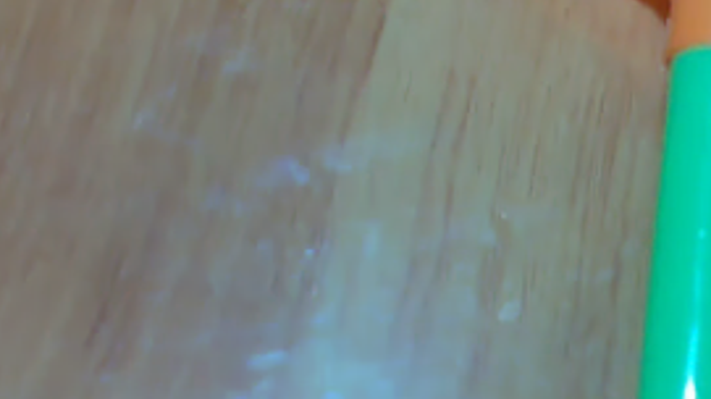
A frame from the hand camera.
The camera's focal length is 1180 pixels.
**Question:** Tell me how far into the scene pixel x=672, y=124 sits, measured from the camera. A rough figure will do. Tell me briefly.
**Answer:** It's roughly 9 inches from the lens.

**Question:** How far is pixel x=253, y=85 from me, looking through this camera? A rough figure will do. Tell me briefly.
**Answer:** Estimated at 11 inches.

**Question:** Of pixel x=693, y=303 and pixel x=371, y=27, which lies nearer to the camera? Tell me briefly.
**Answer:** Pixel x=693, y=303, it seems.

